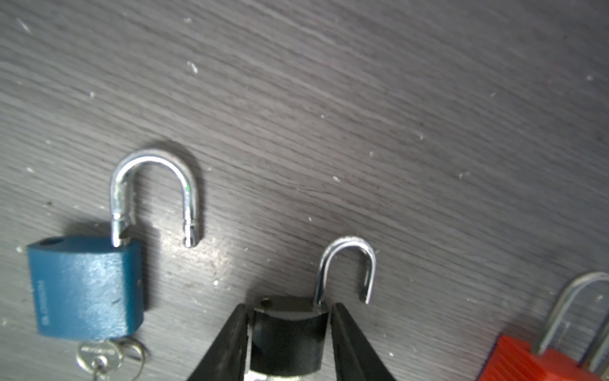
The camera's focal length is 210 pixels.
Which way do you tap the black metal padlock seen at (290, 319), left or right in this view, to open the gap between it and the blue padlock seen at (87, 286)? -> right
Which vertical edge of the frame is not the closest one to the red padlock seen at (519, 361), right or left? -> left
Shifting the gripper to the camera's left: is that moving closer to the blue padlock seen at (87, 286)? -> yes
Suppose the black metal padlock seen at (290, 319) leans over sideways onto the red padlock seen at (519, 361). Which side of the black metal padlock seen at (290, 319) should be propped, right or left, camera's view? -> right
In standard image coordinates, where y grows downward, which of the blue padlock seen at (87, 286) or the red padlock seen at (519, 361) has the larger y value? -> the red padlock
